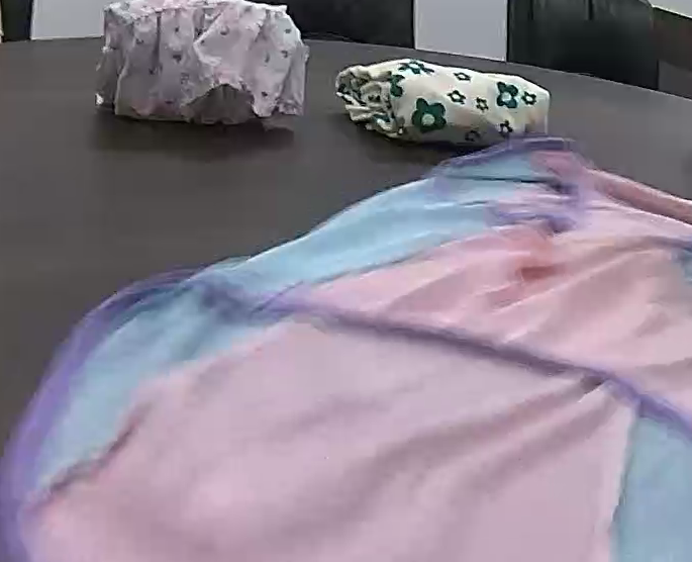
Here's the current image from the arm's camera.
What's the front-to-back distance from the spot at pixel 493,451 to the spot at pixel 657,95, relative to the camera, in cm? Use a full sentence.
The additional distance from the camera to the spot at pixel 657,95, beyond the spot at pixel 493,451, is 117.7 cm.

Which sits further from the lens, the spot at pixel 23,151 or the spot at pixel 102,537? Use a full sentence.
Of the spot at pixel 102,537 and the spot at pixel 23,151, the one with the larger depth is the spot at pixel 23,151.

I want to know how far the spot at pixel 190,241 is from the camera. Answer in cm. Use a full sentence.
The camera is separated from the spot at pixel 190,241 by 39.6 cm.

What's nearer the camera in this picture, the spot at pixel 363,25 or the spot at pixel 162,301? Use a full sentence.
Comparing the spot at pixel 363,25 and the spot at pixel 162,301, the smaller distance from the camera belongs to the spot at pixel 162,301.

